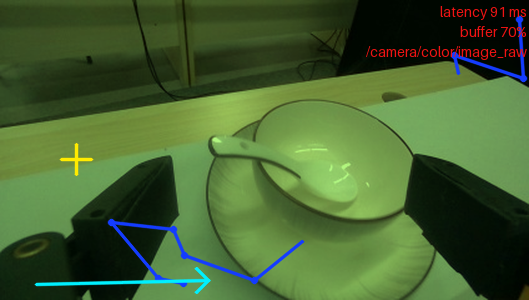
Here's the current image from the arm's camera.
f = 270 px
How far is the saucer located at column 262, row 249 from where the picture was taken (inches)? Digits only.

8.1

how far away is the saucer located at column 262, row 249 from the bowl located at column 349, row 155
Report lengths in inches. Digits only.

4.1

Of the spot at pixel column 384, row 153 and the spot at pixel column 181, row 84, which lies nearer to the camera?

spot at pixel column 384, row 153

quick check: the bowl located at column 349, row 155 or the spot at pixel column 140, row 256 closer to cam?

spot at pixel column 140, row 256

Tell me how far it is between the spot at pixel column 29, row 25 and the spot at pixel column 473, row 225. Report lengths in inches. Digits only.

54.6

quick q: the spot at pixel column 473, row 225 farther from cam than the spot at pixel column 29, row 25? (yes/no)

no

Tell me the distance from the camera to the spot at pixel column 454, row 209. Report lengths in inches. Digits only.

3.0

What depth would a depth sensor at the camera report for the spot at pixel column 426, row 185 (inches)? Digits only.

3.4

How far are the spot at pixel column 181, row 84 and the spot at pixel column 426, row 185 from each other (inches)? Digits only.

61.7

